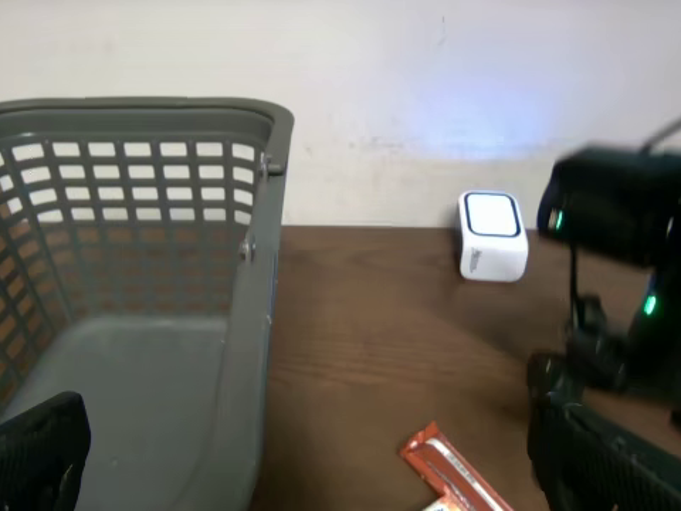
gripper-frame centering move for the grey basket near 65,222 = Left 9.4 inches, down 3.9 inches
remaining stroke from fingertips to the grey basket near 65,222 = 14.0 inches
